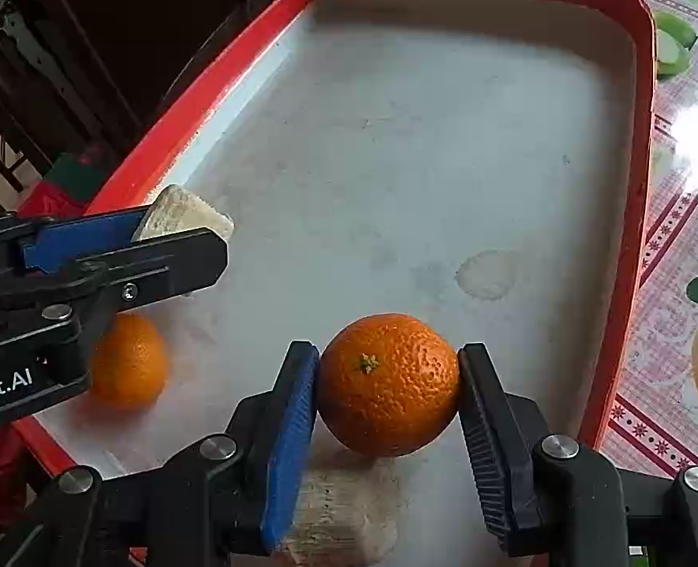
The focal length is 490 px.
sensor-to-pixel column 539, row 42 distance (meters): 0.218
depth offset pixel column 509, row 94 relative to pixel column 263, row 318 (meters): 0.027
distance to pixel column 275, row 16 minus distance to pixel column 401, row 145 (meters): 0.046
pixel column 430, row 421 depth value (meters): 0.106
